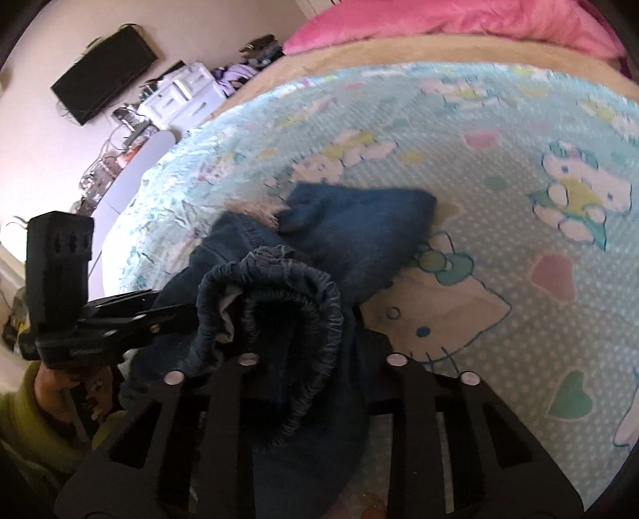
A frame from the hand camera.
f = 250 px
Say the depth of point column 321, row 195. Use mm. 182 millimetres
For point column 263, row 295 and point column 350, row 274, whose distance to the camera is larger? point column 350, row 274
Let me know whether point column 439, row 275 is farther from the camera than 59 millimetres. yes
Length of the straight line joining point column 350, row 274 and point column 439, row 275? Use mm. 47 millimetres
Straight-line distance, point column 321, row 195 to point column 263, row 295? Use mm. 101 millimetres
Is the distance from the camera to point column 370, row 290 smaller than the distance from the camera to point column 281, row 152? yes
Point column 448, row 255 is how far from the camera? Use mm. 118 millimetres
